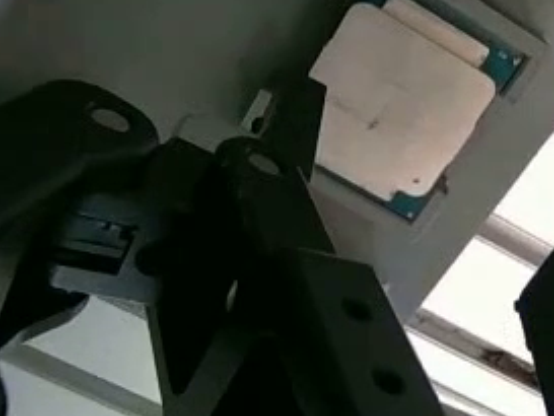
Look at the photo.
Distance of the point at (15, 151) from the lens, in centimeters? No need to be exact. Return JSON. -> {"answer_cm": 10}
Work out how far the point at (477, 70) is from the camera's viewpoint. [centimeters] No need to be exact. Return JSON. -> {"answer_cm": 19}
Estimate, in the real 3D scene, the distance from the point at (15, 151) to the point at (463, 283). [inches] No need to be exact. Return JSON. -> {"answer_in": 7}
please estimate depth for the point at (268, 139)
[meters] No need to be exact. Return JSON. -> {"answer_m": 0.13}
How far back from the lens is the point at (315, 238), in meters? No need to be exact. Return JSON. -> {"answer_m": 0.10}
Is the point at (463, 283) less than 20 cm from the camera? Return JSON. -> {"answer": false}
